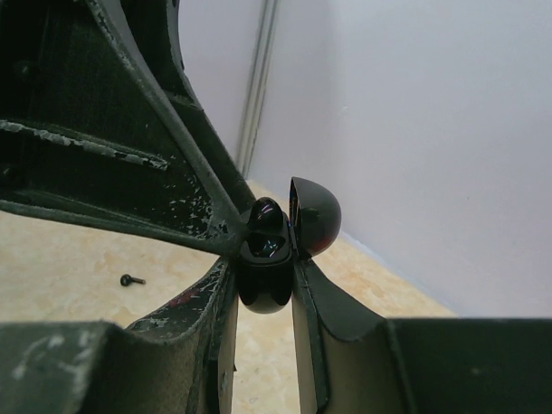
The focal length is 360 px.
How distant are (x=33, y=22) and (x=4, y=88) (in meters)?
0.020

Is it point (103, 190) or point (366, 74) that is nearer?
point (103, 190)

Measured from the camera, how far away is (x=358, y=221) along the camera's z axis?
0.743 metres

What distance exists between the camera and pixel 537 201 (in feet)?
1.636

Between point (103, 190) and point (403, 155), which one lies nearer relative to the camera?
point (103, 190)

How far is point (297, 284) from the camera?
0.112 metres

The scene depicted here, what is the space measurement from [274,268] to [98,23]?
9.0 cm

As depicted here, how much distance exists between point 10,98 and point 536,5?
1.989ft

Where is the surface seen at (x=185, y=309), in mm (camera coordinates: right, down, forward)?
(-22, 25, 85)

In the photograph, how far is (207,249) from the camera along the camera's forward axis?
118 millimetres

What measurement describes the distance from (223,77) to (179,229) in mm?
777

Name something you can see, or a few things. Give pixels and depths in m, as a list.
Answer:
- raised lid (317, 215): 0.124 m

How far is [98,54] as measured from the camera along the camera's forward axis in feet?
0.337

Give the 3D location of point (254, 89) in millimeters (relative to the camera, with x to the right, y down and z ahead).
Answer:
(-52, -292, 877)

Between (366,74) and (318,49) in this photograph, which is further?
(318,49)

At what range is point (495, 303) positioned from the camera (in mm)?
560

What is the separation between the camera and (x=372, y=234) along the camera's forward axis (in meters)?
0.722

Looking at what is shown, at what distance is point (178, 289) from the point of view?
0.506 m
